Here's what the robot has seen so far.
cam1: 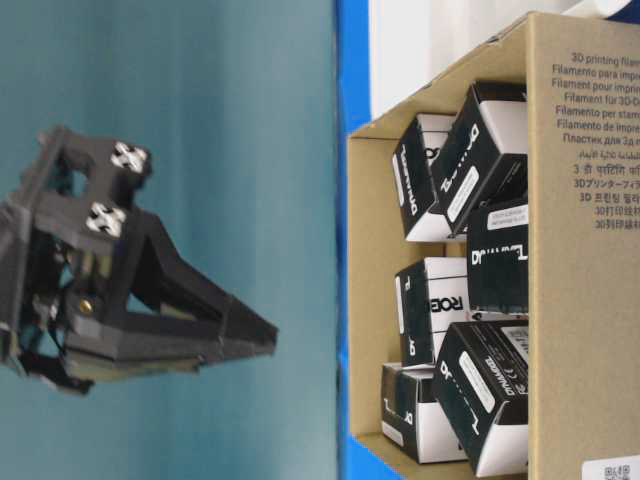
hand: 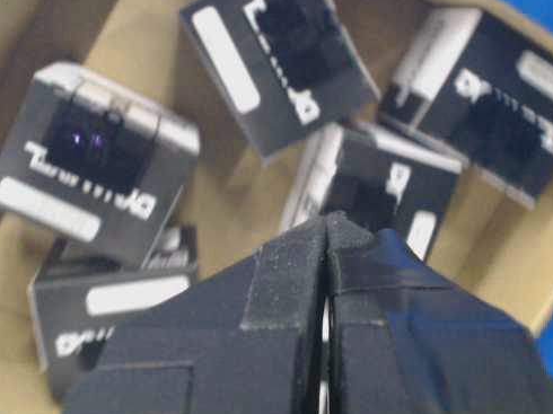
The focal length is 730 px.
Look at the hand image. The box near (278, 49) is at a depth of 25 cm.
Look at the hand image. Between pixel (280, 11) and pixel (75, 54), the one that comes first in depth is pixel (280, 11).
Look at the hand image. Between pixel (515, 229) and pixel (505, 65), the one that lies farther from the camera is pixel (515, 229).
